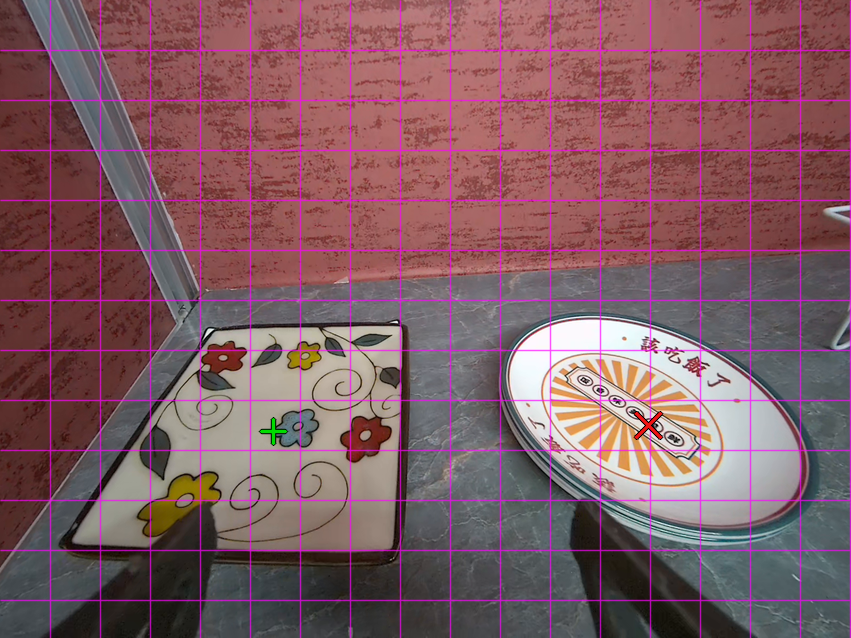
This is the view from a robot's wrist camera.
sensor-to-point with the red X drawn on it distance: 11.0 inches
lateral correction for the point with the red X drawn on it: right
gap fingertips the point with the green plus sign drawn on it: 8.6 inches
